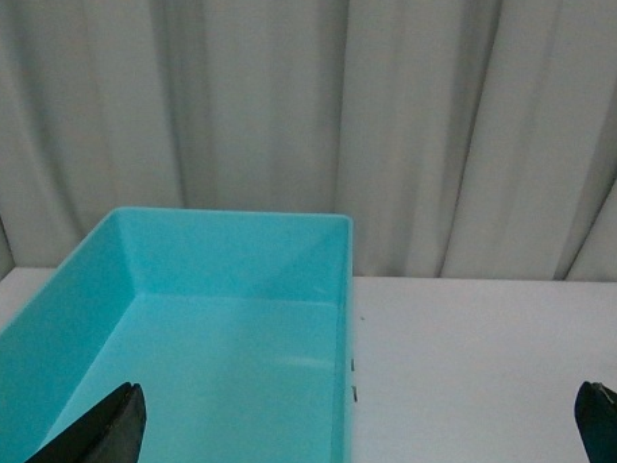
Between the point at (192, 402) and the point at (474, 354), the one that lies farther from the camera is the point at (474, 354).
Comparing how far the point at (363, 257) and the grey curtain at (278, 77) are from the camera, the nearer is the grey curtain at (278, 77).
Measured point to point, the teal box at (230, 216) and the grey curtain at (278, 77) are 0.138 m apart.
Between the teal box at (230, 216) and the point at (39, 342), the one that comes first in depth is the point at (39, 342).
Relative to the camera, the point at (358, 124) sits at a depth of 0.527 m.
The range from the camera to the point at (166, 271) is 0.562 m.
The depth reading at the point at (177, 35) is 0.503 m.
